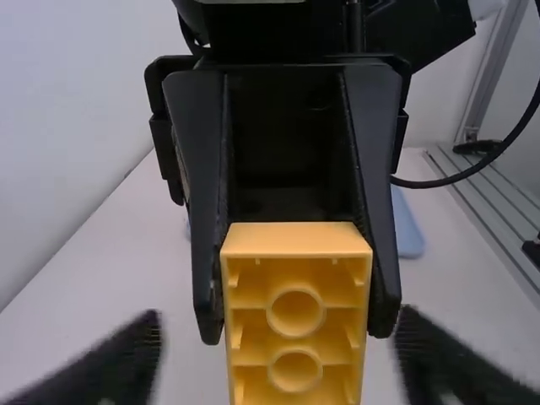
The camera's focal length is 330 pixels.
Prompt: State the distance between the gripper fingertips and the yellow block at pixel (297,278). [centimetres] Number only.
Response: 2.9

